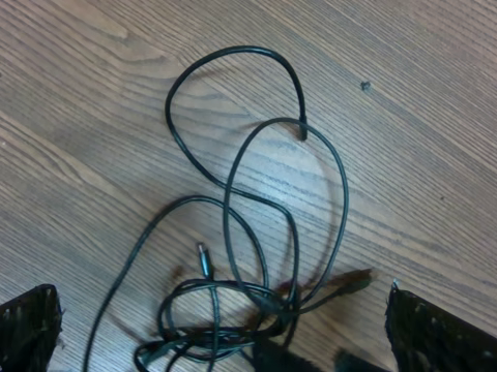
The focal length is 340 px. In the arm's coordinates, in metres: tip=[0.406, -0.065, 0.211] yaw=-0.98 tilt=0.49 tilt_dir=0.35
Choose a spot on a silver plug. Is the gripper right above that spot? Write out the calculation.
Silver plug: at (202, 256)
Spot straight below the gripper: (197, 226)
Offset right in the image ~ 0.005 m
Offset up in the image ~ -0.028 m
Image right, in the arm's axes = (cos(yaw), sin(yaw)) = (cos(-0.98), sin(-0.98)) = (0.557, -0.830)
Image up, in the arm's axes = (-sin(yaw), cos(yaw)) = (0.830, 0.557)
Move = offset right * image right + offset up * image up = 0.005 * (0.557, -0.830) + (-0.028) * (0.830, 0.557) = (-0.020, -0.020) m
Target = tip + move = (0.406, -0.065) + (-0.020, -0.020) = (0.386, -0.085) m
Distance to move = sqrt((-0.020)**2 + (-0.020)**2) = 0.028 m
Lined up (within 0.02 m)? 0.028 >= 0.02, so no
